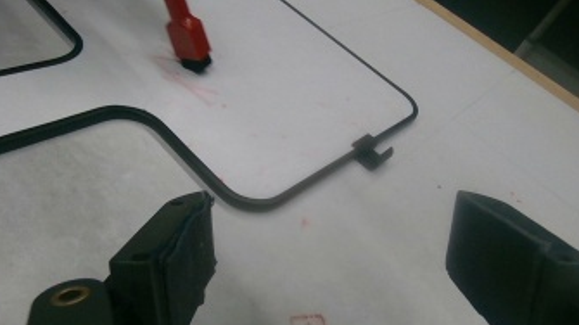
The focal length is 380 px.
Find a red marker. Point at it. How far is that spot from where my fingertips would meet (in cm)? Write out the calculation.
Where the fingertips would meet: at (331, 227), depth ~ 11.2 cm
Red marker: at (187, 33), depth ~ 19.2 cm
Forward = object depth - fingertip depth = 19.2 - 11.2 = 8.0 cm
Right of the fingertips ~ -6.7 cm
Down from the fingertips ~ -9.5 cm
Straight-line distance = sqrt(forward**2 + right**2 + down**2) = sqrt(8.0**2 + (-6.7)**2 + (-9.5)**2) = 14.1 cm
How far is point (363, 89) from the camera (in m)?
0.245
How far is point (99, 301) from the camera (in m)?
0.064
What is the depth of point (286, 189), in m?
0.172
